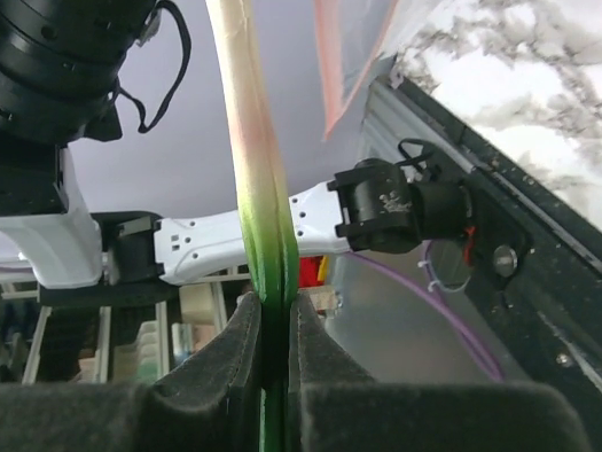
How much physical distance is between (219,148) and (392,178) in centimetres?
34.4

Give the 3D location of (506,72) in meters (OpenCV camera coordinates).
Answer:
(0.192, -0.143, 0.423)

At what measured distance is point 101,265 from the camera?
430 mm

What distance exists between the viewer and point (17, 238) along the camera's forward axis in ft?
1.05

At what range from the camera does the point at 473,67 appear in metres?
0.47

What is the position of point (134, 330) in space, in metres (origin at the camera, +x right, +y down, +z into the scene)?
(-0.972, 0.613, 2.597)

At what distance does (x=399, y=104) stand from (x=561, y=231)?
1.046 ft

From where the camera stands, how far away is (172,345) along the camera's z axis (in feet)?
8.37

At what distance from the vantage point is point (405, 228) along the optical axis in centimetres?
42.5

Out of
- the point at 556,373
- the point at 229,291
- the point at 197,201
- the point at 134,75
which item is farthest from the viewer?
the point at 229,291

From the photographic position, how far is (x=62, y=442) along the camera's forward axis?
31mm

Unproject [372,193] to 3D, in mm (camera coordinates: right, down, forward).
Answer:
(67, -31, 429)

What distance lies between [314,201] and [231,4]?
319mm

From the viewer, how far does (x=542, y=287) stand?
0.39 metres

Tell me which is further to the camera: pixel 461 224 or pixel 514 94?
pixel 461 224

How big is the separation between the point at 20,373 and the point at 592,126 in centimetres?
267.8

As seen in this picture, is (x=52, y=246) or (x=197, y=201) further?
(x=197, y=201)

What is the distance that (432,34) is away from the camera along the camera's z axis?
535 mm

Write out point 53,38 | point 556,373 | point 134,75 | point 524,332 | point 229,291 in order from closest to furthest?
point 53,38 < point 556,373 < point 524,332 < point 134,75 < point 229,291

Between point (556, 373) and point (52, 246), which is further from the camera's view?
point (556, 373)

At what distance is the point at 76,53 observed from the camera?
0.18m

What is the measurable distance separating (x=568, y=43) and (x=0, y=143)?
395 mm

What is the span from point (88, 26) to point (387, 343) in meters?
0.63
